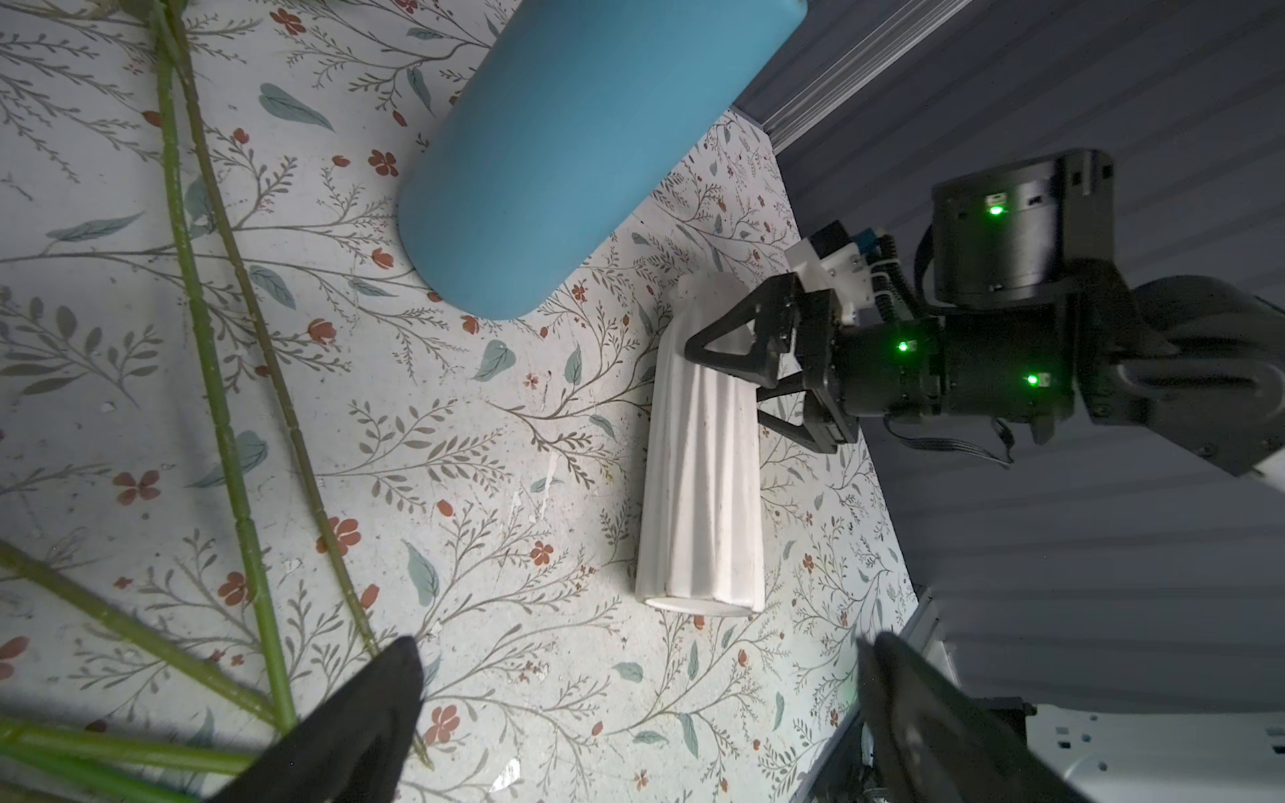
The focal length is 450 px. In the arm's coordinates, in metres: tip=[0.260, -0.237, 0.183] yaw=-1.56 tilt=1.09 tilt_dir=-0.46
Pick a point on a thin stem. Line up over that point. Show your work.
Thin stem: pixel (109, 748)
Spot straight below the gripper: (395, 647)
Error right in the image ≈ -0.081 m
Error up in the image ≈ -0.025 m
Image right, in the arm's axes = (cos(yaw), sin(yaw)) = (cos(-1.56), sin(-1.56)) = (0.011, -1.000)
Image up, in the arm's axes = (-sin(yaw), cos(yaw)) = (1.000, 0.011)
Move = error right × image right + error up × image up = -0.081 × (0.011, -1.000) + (-0.025) × (1.000, 0.011) = (-0.026, 0.081) m
Goal = tip + move = (0.260, -0.237) + (-0.026, 0.081) = (0.234, -0.156) m
Distance to move = √((-0.026)² + 0.081²) = 0.085 m
Lined up to begin with (within 0.02 m)? 0.085 ≥ 0.02, so no
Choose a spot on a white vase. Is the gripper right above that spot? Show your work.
White vase: pixel (703, 525)
Spot straight below the gripper: (395, 647)
Error right in the image ≈ 0.143 m
Error up in the image ≈ 0.059 m
Image right, in the arm's axes = (cos(yaw), sin(yaw)) = (cos(-1.56), sin(-1.56)) = (0.011, -1.000)
Image up, in the arm's axes = (-sin(yaw), cos(yaw)) = (1.000, 0.011)
Move = error right × image right + error up × image up = 0.143 × (0.011, -1.000) + 0.059 × (1.000, 0.011) = (0.061, -0.142) m
Goal = tip + move = (0.260, -0.237) + (0.061, -0.142) = (0.321, -0.379) m
Distance to move = √(0.061² + (-0.142)²) = 0.155 m
Lined up (within 0.02 m)? 0.155 ≥ 0.02, so no
